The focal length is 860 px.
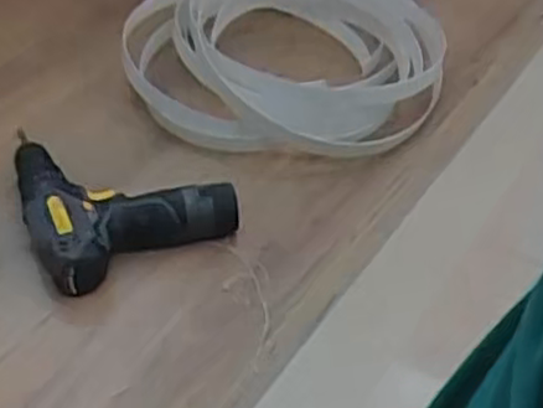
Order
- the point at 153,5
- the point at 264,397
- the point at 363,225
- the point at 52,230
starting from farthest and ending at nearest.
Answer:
the point at 153,5 → the point at 363,225 → the point at 52,230 → the point at 264,397

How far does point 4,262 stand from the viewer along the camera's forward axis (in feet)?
2.499

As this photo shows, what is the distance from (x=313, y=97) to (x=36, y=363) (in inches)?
15.55

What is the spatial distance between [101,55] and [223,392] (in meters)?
0.554

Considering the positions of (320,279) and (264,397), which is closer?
(264,397)

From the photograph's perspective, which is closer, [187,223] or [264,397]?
[264,397]

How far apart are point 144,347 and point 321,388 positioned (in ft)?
0.510

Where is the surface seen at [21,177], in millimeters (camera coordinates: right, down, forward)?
(-239, -24, 833)

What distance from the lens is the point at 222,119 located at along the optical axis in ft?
3.018

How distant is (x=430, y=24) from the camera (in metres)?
1.070

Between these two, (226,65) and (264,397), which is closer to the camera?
(264,397)

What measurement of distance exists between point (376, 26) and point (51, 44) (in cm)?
38.4

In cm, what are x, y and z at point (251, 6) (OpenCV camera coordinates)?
(-2.4, -23.2, 104.5)

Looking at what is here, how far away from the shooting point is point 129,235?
0.798 m

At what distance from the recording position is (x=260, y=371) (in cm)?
71.6

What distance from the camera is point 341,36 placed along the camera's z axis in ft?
3.504

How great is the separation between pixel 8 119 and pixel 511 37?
0.631 meters

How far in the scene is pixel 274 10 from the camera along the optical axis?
1.079 metres

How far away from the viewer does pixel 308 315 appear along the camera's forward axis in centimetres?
76.9

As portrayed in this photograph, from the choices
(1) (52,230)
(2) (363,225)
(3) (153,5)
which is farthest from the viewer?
(3) (153,5)

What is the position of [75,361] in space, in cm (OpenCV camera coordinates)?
(-16.3, 13.1, 71.1)

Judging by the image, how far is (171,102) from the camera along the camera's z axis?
2.968 ft

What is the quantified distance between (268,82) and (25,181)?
0.265m
